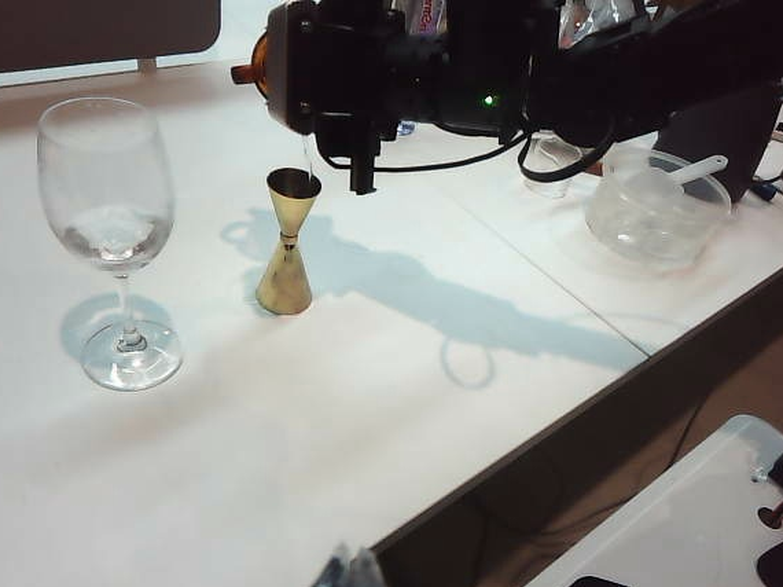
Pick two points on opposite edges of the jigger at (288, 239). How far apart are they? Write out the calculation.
Actual size ~ 13.2 cm
Endpoints: (282, 314), (294, 169)
Size in pixels = sqrt((294 - 282)**2 + (314 - 169)**2) = 145 px
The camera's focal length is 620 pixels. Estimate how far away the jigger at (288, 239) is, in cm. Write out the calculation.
Distance from the camera = focal length * actual size / size in pixels = 620 * 13.2 / 145 = 56.4 cm
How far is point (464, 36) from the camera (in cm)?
39.2
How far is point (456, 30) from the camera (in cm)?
39.4
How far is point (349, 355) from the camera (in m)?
0.552
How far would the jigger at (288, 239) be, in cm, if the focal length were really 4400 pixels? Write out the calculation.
Distance from the camera = focal length * actual size / size in pixels = 4400 * 13.2 / 145 = 400.6 cm
